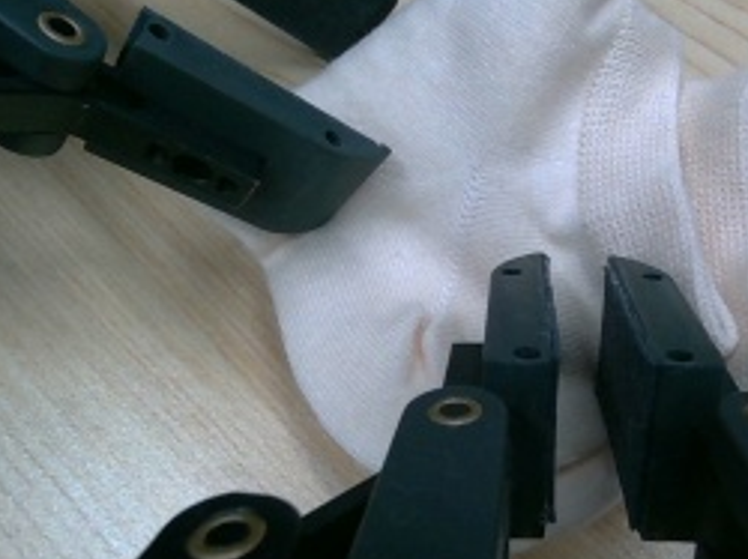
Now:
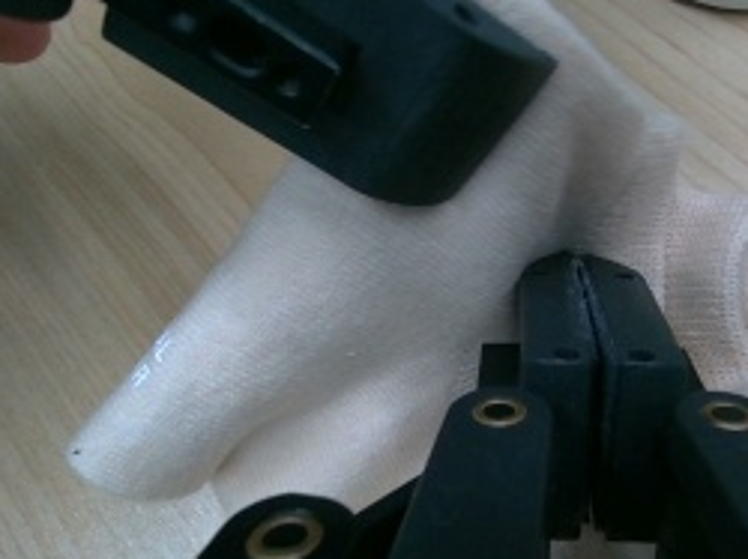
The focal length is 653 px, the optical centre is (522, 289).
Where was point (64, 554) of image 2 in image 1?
out of view
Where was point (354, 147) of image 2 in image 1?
on the gripper
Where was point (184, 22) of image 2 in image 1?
on the gripper
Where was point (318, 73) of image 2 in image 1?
on the gripper
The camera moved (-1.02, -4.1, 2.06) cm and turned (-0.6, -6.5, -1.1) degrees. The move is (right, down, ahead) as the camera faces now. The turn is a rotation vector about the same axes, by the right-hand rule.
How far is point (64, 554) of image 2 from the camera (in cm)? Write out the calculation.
Match in image 1: out of view, so can't triangulate
Depth by eye ≈ 10.9 cm
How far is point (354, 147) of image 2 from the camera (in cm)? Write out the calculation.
Match in image 1: it moves with the camera, so can't triangulate
Depth by eye ≈ 6.5 cm
